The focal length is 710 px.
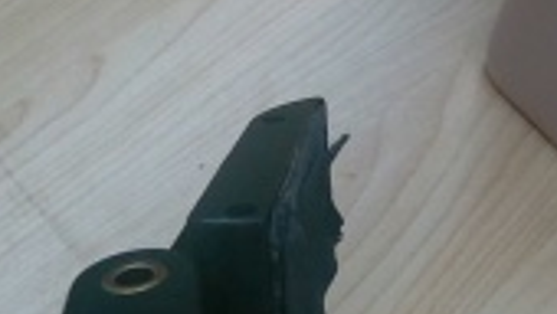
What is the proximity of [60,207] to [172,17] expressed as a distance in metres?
0.093

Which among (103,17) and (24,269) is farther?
(103,17)

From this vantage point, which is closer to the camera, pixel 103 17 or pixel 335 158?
pixel 335 158

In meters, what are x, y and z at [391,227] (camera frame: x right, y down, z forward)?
(0.045, 0.028, 0.281)

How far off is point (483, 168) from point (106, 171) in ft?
0.492

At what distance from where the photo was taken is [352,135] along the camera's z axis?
298 mm

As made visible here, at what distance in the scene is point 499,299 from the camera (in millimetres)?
267

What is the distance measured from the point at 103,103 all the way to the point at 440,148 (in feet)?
0.453

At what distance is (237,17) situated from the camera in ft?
1.056

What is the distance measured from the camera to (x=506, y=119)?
298 mm

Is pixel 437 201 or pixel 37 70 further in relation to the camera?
pixel 37 70

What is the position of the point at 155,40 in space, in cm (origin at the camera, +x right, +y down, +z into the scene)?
(-4.9, -4.9, 31.8)

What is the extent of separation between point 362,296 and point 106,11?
6.42 inches

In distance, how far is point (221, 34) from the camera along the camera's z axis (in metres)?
0.319

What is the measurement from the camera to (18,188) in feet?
0.961

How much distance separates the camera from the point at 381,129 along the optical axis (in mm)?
298

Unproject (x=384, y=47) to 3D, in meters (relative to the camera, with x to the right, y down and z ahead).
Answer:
(0.048, -0.049, 0.314)

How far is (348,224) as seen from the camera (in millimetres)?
282

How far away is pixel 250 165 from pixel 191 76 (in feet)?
0.725

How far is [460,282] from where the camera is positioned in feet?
0.888

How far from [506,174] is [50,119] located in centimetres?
18.4
